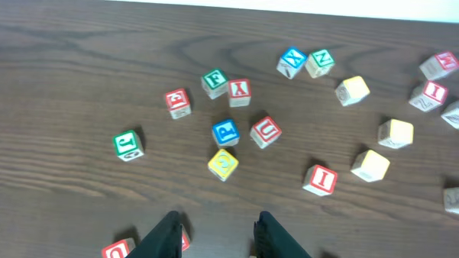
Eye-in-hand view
How far are the fingers' ends from the block seen at (371, 164) (inches)? A rough figure will do. Reply in plain English. Distance is 12 inches.
how far forward must the claw go to be level with the wooden cube seen at (429, 95)
Use inches. A rough figure will do. Reply in plain English. 11 inches more.
Checking alignment with the wooden cube seen at (429, 95): does the arm go left or right? Reply in plain English. Right, judging by the image.
